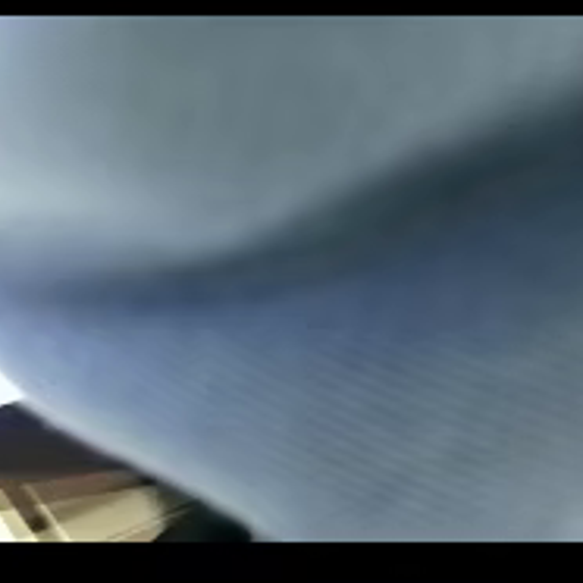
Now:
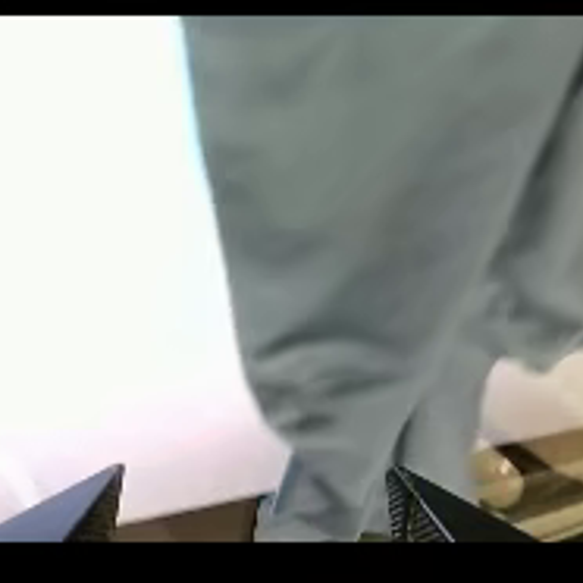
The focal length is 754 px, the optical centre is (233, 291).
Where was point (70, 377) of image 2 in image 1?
out of view
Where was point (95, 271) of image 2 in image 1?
out of view
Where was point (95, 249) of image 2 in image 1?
out of view
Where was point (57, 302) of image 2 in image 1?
out of view
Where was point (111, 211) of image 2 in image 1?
out of view
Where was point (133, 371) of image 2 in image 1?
out of view
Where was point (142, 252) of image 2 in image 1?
out of view
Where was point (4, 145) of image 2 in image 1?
out of view
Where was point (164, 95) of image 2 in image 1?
out of view
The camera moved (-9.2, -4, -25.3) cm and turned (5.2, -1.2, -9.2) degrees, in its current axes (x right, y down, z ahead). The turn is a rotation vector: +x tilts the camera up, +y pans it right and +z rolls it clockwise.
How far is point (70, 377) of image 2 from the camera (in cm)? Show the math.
In image 1: out of view, so can't triangulate
Depth by eye ≈ 27.5 cm
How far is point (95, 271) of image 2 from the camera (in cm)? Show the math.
In image 1: out of view, so can't triangulate
Depth by eye ≈ 25.4 cm
